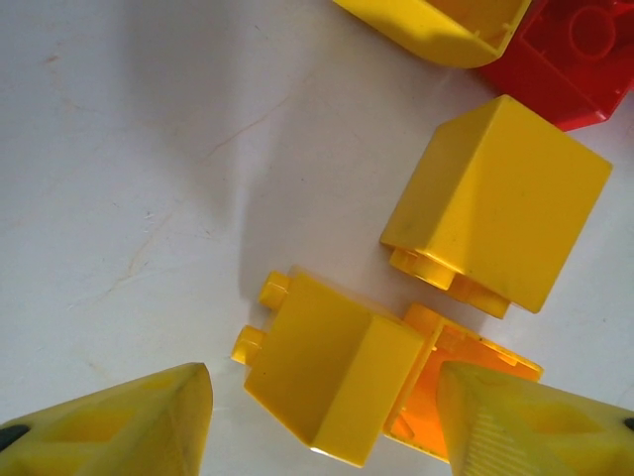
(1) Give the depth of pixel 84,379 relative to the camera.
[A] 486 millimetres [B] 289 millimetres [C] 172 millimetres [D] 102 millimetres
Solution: D
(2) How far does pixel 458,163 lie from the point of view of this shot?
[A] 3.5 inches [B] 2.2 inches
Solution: A
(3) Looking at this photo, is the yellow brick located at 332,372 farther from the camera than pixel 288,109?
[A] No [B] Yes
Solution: A
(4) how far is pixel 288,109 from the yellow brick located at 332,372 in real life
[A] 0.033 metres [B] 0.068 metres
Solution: B
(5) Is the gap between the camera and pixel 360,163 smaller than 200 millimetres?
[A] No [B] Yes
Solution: B
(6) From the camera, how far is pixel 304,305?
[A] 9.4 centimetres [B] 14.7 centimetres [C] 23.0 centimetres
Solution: A
